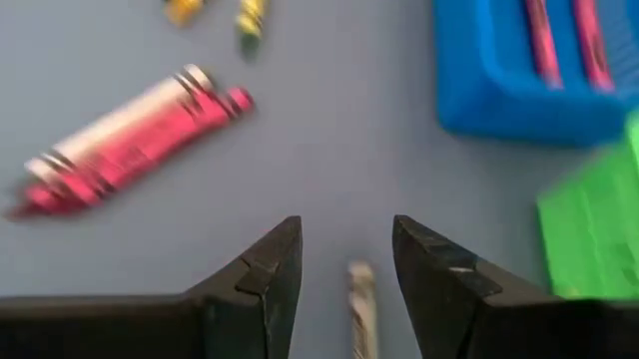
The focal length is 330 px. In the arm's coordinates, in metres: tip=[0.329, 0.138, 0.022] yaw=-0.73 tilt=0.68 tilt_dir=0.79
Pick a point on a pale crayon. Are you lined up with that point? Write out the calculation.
Pale crayon: at (361, 304)
Going straight down, the gripper lands at: (340, 242)
Error right in the image ≈ 0.008 m
Error up in the image ≈ -0.024 m
Image right, in the arm's axes = (cos(yaw), sin(yaw)) = (cos(-0.73), sin(-0.73)) = (0.745, -0.667)
Image up, in the arm's axes = (-sin(yaw), cos(yaw)) = (0.667, 0.745)
Move = error right × image right + error up × image up = 0.008 × (0.745, -0.667) + (-0.024) × (0.667, 0.745) = (-0.010, -0.023) m
New position = tip + move = (0.329, 0.138) + (-0.010, -0.023) = (0.319, 0.115) m
Length of the move = √((-0.010)² + (-0.023)²) = 0.025 m
Lined up (within 0.02 m)? 0.025 ≥ 0.02, so no
